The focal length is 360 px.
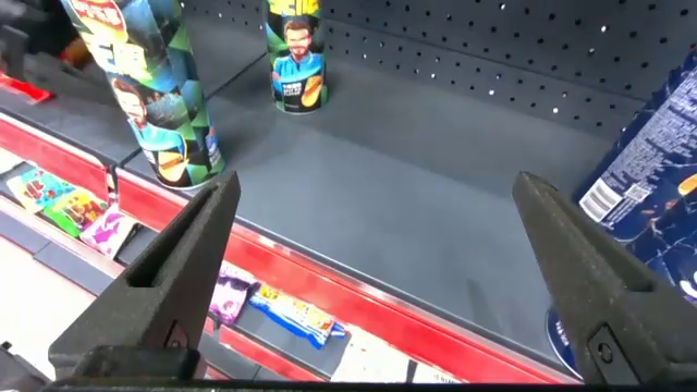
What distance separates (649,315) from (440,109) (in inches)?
15.38

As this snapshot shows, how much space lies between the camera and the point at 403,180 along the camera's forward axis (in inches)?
14.03

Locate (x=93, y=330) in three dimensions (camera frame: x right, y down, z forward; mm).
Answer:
(-47, 24, 67)

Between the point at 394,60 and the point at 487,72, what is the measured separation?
116 mm

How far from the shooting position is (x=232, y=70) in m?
0.474

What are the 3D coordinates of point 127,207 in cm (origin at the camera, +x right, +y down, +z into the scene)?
(-21.4, 0.8, 35.4)

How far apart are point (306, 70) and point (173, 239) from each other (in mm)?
314

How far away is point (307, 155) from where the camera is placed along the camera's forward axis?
1.229ft

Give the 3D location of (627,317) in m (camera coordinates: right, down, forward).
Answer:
(0.057, 0.024, 0.072)

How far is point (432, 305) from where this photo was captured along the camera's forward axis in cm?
27.2

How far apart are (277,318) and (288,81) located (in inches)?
17.62

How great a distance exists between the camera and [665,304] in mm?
74

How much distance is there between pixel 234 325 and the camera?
666 mm

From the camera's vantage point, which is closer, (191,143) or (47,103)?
(191,143)

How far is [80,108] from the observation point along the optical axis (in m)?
0.413

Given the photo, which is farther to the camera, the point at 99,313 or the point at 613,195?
the point at 613,195

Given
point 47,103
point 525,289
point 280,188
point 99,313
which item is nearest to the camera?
point 99,313

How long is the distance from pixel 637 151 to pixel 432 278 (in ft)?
0.588

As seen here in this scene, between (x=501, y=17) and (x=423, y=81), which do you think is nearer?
(x=501, y=17)

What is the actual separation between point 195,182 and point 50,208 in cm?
71.1

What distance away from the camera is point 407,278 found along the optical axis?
28.6 centimetres

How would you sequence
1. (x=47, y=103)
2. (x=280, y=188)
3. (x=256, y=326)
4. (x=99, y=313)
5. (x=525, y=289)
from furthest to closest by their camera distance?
(x=256, y=326) → (x=47, y=103) → (x=280, y=188) → (x=525, y=289) → (x=99, y=313)

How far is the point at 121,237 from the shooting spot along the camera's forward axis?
760 millimetres
